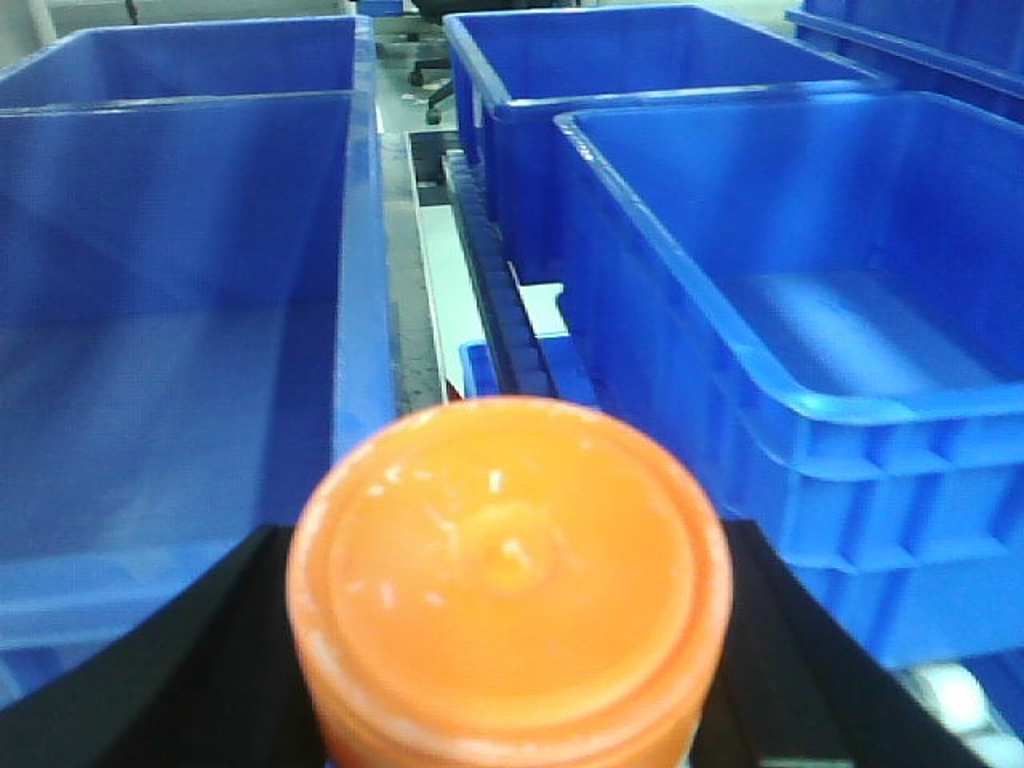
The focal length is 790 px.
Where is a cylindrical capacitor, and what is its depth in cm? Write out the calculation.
Location: (508, 576)
Edges: (287, 581), (732, 581)
Size in the image = 732 - 287 = 445 px
Real size: about 4.9 cm
Distance = focal length * real size / size in the image = 790 * 4.9 / 445 = 8.7 cm
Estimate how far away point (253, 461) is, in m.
0.49
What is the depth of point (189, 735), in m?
0.08
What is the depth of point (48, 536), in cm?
44.6
